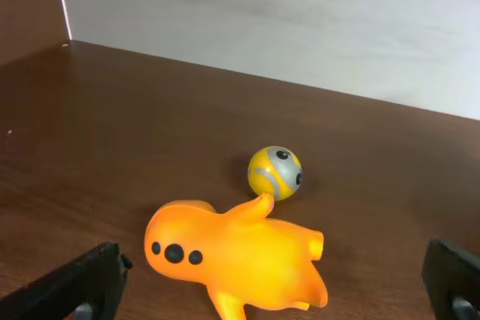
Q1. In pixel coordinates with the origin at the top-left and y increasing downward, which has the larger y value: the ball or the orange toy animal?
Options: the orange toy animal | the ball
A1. the orange toy animal

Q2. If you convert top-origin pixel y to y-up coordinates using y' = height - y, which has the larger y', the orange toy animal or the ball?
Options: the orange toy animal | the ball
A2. the ball

